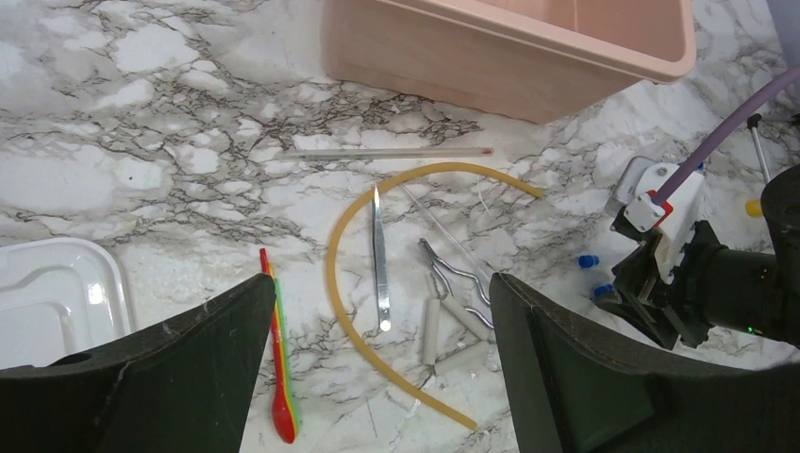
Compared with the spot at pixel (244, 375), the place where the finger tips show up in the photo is higher.
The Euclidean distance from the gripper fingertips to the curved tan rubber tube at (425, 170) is 0.237 meters.
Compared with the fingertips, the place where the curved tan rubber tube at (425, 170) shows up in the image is higher.
